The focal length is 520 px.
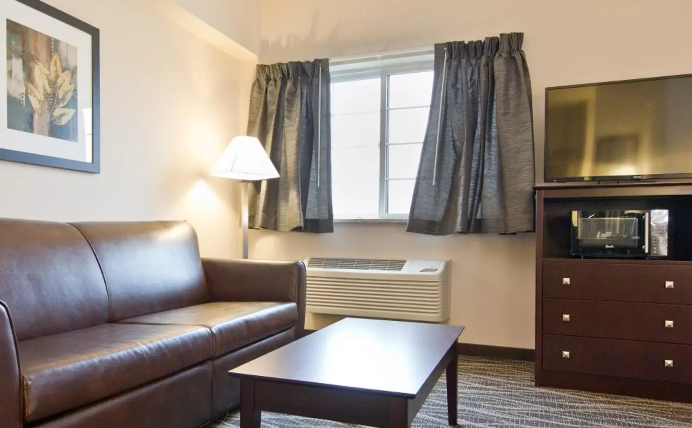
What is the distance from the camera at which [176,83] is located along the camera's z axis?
324 centimetres

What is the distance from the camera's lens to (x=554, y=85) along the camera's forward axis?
10.6 ft

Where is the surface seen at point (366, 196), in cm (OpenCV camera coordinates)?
(14, -12, 371)

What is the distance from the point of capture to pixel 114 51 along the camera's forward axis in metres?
2.75

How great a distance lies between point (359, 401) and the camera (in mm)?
1276

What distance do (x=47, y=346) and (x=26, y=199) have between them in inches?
37.7

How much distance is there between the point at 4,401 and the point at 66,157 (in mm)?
1578

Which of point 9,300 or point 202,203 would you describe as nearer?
point 9,300

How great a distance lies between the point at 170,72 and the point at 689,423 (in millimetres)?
3238

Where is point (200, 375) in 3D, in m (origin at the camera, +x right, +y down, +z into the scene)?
(-0.55, 0.61, 1.88)

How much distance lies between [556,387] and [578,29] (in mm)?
2084

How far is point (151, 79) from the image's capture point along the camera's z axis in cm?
303

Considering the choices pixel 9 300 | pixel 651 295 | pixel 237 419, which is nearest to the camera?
pixel 9 300

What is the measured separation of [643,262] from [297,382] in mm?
1984

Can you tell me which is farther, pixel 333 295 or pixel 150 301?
pixel 333 295

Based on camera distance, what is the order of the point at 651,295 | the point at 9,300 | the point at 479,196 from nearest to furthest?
the point at 9,300
the point at 651,295
the point at 479,196

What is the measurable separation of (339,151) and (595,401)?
226cm

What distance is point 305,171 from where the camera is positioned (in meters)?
3.65

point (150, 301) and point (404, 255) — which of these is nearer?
point (150, 301)

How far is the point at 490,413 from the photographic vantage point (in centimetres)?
224

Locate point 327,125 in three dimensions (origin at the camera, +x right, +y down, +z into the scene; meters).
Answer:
(-0.13, -0.61, 3.64)

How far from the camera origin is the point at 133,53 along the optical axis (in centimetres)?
288

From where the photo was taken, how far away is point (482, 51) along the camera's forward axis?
10.8 ft
